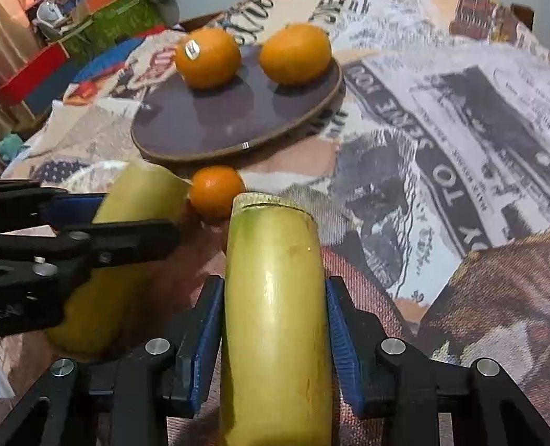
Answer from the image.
What depth does the camera see the counter near (515, 154) at? Tell me briefly. Answer: Roughly 18.9 centimeters.
Which one is less deep in the scene, the spot at (26, 112) or the spot at (184, 64)? Tell me briefly. Answer: The spot at (184, 64) is closest.
I need the actual distance from the spot at (203, 223) to the counter near (515, 154), not the on-screen one. Tell me briefly. Answer: Around 22.9 centimeters.
depth from camera for the spot at (435, 134)
Tell me briefly. Answer: It's about 19.8 centimeters away.
From the camera, how far is the spot at (459, 15)? Tell me briefly. Answer: Maybe 34.8 centimeters.
What's the distance to the spot at (198, 2) from the camera position? Tell me briefly. Answer: I'd say 140.9 centimeters.
Okay, how far behind the spot at (203, 223) does the spot at (163, 89) sit? Tell me briefly. Answer: My estimate is 11.5 centimeters.
